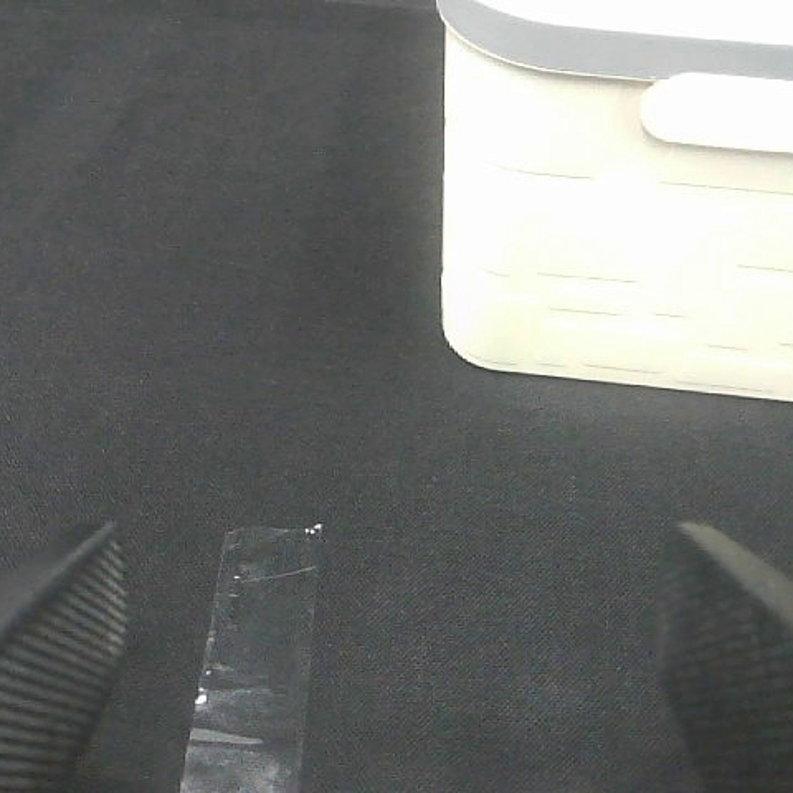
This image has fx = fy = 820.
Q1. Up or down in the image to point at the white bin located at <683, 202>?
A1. up

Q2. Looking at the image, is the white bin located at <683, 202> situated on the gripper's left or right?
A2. right

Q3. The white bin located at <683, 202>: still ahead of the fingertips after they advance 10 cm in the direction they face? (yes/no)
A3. Yes.

